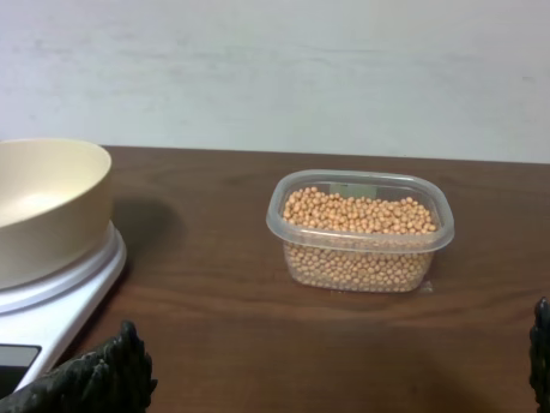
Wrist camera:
If the scale near column 14, row 324 were pushed directly toward the centre of the photo, which way would it move in the image, left or right?
Right.
Should the camera pan right to bring the bowl near column 28, row 185 to the centre of the shot?
No.
